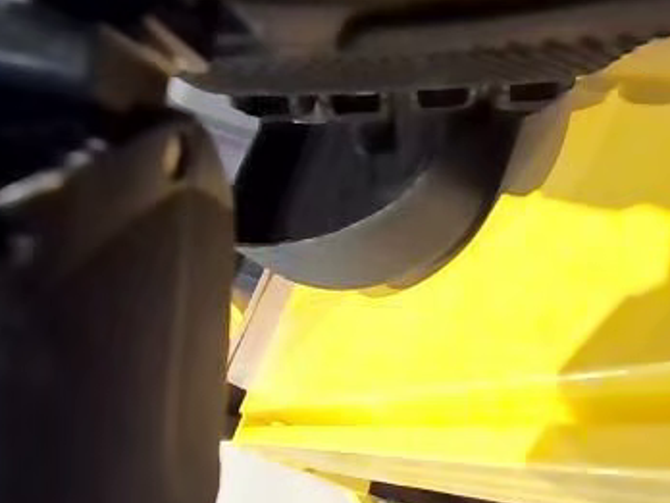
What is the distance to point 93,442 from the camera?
0.05 m

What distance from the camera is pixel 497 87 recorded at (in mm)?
82

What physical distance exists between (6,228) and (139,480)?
1.10 inches

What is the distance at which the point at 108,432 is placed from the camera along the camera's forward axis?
0.05 meters

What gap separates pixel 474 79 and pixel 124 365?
2.09 inches

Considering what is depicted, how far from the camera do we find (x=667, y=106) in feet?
0.46

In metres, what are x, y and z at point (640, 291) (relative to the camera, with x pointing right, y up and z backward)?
(0.064, -0.009, -0.121)

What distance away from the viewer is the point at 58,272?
4.3cm

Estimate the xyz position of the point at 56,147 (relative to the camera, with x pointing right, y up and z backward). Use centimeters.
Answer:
(-2.1, 0.8, -4.5)

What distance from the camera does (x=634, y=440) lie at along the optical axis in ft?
0.36

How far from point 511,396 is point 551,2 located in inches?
4.26

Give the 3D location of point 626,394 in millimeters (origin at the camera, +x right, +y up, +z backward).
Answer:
(57, -28, -113)

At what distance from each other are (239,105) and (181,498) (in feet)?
0.20

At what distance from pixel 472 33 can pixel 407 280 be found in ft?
0.52

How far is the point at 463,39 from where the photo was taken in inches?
2.38

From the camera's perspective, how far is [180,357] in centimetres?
5.8

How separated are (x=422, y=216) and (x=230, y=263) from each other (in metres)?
0.11

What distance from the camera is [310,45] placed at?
6.0 centimetres
